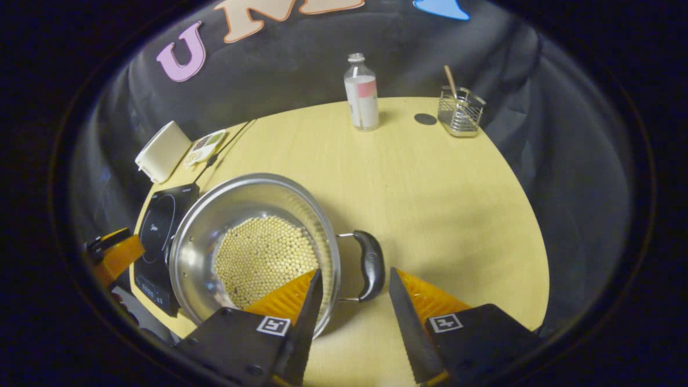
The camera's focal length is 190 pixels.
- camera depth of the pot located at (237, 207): 11in
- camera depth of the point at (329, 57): 14in
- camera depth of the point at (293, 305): 4in
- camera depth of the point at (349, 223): 11in
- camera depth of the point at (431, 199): 11in
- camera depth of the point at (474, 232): 9in
